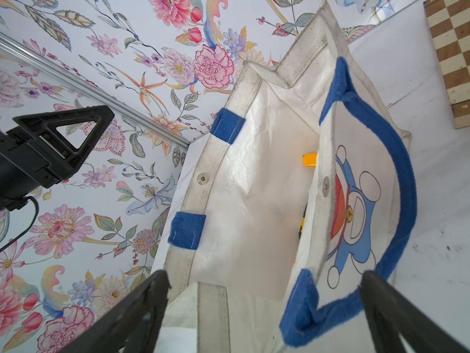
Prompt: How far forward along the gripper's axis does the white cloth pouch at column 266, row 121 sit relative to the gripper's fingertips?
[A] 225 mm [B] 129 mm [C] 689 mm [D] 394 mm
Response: [A]

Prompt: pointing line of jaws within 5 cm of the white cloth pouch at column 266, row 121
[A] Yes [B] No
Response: [A]

